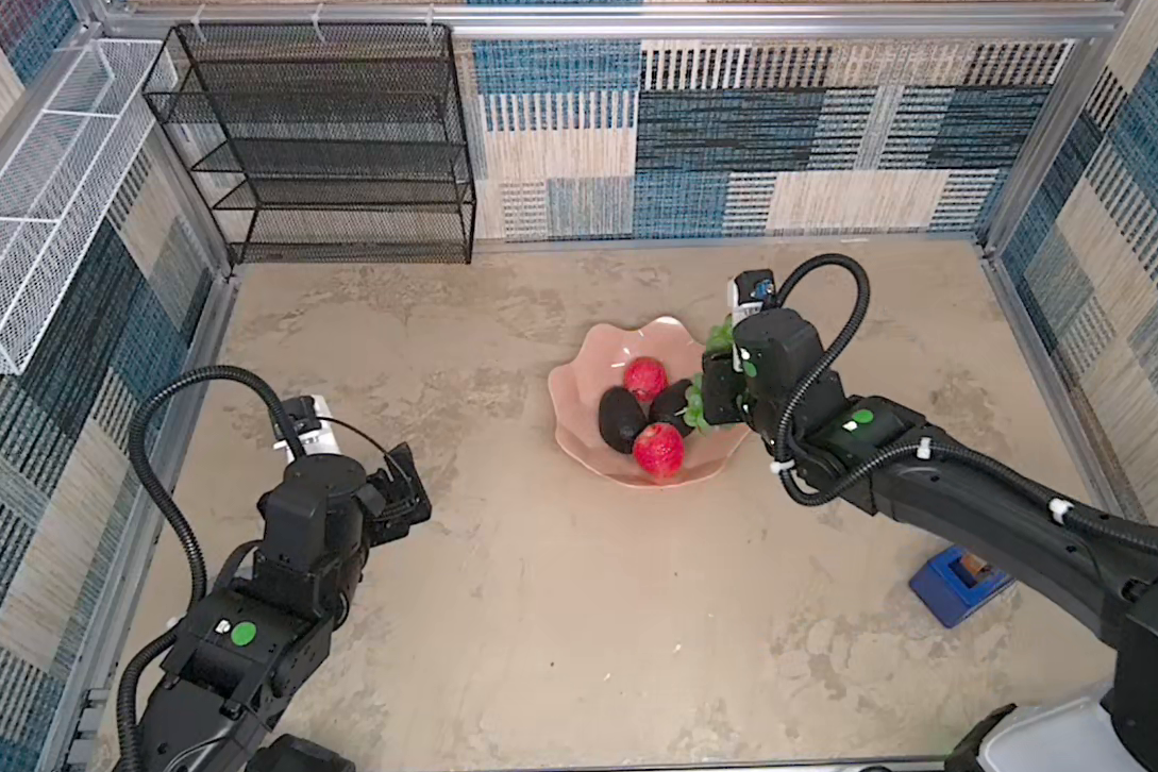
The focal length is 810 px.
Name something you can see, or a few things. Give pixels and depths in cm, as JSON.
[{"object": "black wire shelf rack", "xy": [301, 152], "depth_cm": 114.1}]
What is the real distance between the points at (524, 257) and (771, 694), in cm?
68.1
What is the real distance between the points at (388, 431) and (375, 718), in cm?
33.8
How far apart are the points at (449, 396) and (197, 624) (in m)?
0.557
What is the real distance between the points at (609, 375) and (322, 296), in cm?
45.3
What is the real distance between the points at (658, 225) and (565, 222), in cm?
14.7
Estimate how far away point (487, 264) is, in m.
1.225
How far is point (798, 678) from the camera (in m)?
0.841
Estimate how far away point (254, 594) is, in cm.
56.8
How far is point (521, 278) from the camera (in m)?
1.212
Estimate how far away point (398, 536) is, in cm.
69.1
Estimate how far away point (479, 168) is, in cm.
116.5
